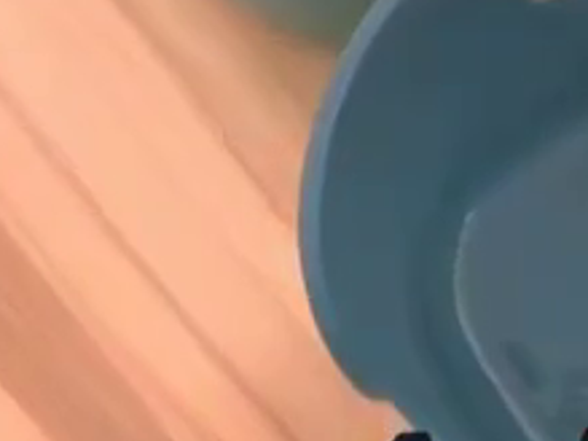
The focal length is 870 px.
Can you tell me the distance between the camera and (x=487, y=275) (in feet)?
0.750

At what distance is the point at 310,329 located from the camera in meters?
0.236

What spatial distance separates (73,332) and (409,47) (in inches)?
5.74

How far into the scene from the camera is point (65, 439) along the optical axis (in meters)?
0.241

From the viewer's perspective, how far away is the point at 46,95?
25.5cm

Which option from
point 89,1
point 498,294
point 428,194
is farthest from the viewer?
point 89,1

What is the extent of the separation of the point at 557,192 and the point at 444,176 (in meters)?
0.040

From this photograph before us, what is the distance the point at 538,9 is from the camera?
0.529ft

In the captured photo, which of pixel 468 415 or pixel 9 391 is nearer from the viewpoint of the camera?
pixel 468 415

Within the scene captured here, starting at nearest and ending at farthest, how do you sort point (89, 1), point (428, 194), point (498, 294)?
point (428, 194) → point (498, 294) → point (89, 1)

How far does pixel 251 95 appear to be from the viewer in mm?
247

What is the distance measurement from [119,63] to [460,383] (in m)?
0.127

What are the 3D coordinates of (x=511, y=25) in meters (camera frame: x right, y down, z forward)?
(0.040, -0.036, 0.160)

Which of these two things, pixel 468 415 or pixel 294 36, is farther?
pixel 294 36

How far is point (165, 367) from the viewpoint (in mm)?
240

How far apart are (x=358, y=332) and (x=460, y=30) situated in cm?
5.3

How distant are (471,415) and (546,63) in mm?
86

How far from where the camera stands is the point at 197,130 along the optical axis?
248 mm

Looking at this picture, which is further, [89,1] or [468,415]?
[89,1]

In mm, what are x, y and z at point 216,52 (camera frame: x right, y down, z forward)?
(-20, -45, 250)

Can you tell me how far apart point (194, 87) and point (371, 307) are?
0.125 m

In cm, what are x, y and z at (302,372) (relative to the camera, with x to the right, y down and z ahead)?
(0.3, 4.1, 23.5)

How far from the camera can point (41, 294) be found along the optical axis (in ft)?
0.811
